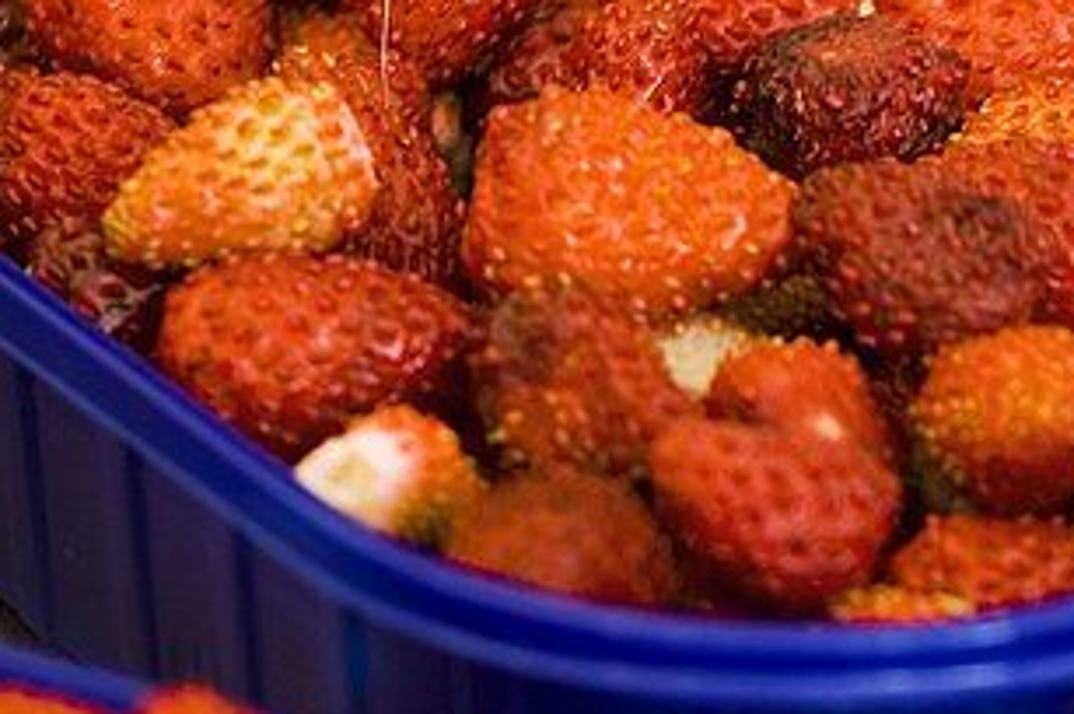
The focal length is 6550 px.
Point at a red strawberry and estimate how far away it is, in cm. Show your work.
Location: (620, 208)
Edge pixels: (474, 183), (785, 225)
Size in pixels = sqrt((785 - 474)^2 + (225 - 183)^2) = 314 px
Real size: about 2.7 cm
Depth = focal length * real size / size in pixels = 6550 * 2.7 / 314 = 56.3 cm
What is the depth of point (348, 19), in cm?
58.2
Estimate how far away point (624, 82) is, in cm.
57.4
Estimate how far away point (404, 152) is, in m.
0.567
